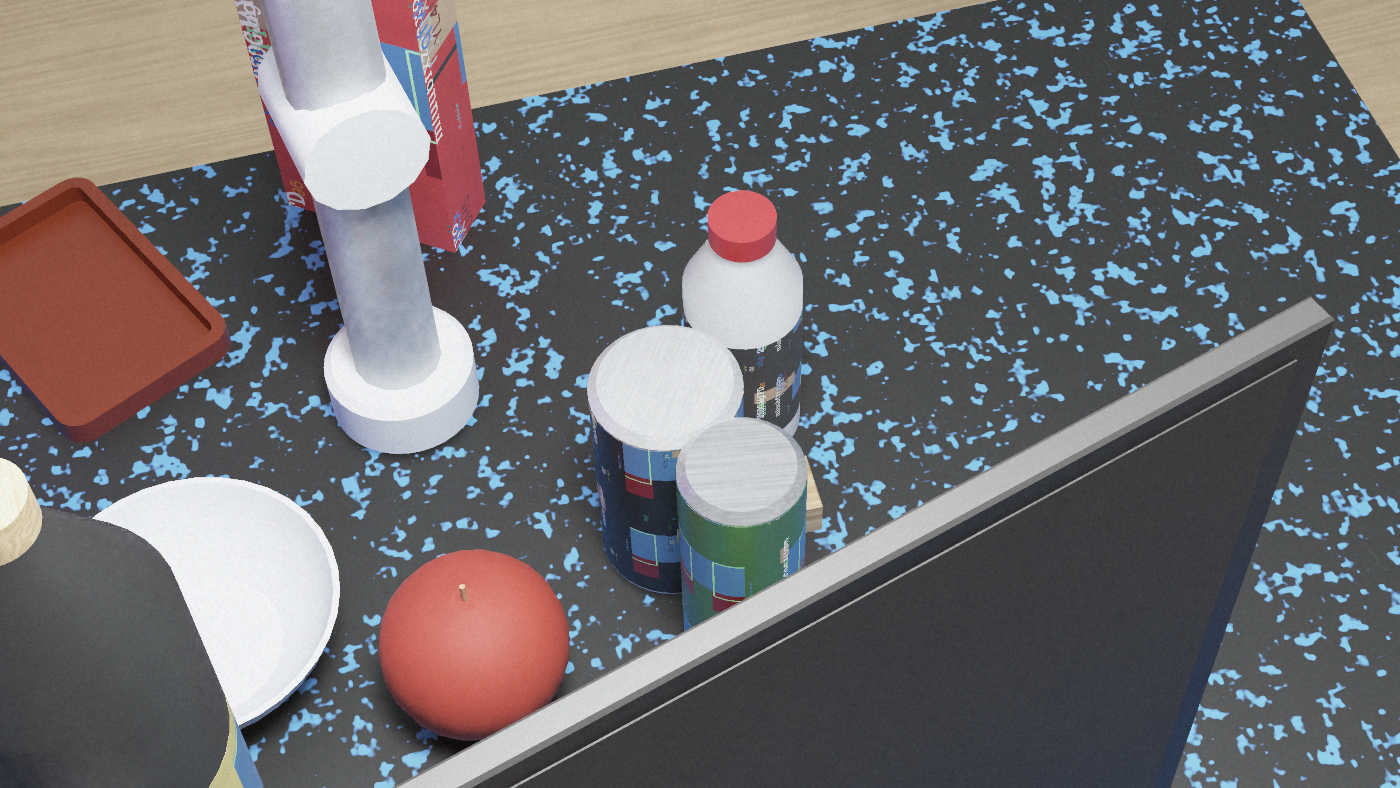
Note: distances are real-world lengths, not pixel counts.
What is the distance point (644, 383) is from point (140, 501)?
0.246m

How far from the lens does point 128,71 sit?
2.125 metres

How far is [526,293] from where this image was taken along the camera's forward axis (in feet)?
3.532

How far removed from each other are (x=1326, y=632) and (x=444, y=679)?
1.293ft

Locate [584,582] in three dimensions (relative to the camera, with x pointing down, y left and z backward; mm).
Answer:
(87, 53, -974)

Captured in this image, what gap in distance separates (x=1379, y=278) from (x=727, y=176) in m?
0.338

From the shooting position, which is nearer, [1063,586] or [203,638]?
[1063,586]

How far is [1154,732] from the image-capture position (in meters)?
0.605

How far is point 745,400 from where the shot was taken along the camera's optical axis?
974 millimetres

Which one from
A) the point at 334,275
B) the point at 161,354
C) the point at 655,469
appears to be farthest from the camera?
the point at 161,354

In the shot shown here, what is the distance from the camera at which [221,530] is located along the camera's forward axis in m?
0.972

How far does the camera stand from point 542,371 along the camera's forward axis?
3.434 feet

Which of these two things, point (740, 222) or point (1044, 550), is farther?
point (740, 222)

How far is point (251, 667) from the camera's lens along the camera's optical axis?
946 millimetres

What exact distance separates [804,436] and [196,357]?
301 mm

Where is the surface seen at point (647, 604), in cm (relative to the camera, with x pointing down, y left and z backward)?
(9.6, 2.4, -96.6)

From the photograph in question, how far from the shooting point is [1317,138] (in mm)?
1128
